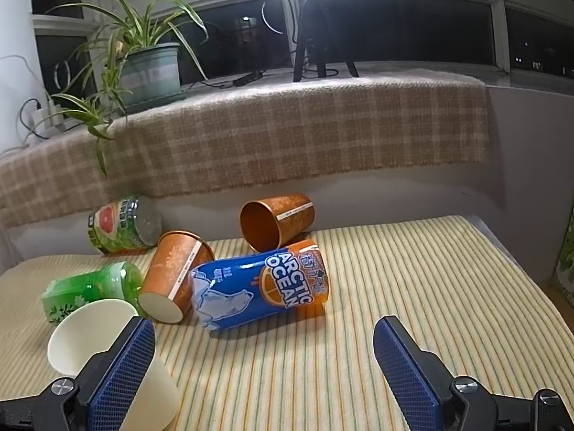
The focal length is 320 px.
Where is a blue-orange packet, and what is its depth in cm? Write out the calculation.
Position in the image: (234, 292)
Opposite edges: (193, 301), (325, 268)
Size in the image = √((325 - 193)² + (301 - 268)²) = 136 px
True size ≈ 11.8 cm
Depth = focal length × true size / size in the image = 320 × 11.8 / 136 = 27.8 cm
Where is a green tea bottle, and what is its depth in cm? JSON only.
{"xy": [117, 280], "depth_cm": 29.3}
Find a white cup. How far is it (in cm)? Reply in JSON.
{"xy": [91, 329], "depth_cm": 20.8}
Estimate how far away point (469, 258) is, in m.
0.323
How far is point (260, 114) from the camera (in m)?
0.403
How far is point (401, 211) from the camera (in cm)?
46.3
